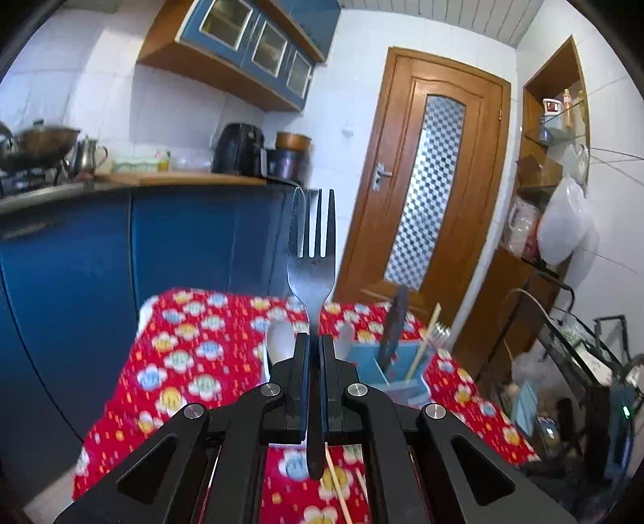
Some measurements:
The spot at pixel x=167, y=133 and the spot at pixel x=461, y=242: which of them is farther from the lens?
spot at pixel x=461, y=242
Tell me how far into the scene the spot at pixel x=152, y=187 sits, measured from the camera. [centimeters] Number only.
51.5
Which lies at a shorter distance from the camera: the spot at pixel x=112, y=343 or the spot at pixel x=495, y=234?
spot at pixel x=112, y=343
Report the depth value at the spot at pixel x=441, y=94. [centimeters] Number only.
110.9
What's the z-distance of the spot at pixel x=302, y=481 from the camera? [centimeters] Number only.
18.5
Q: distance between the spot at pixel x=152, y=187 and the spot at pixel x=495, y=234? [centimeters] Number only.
168.0
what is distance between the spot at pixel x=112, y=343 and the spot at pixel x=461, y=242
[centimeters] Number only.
174.7
